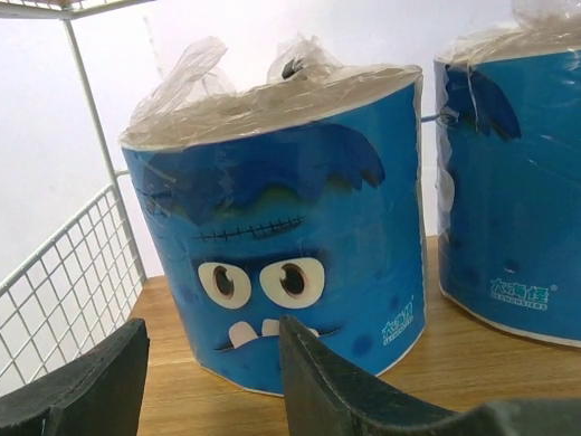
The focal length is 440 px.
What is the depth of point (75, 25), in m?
0.449
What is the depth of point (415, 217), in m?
0.156
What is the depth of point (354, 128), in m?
0.126
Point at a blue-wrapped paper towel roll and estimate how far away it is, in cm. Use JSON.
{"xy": [510, 84], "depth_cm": 13.5}
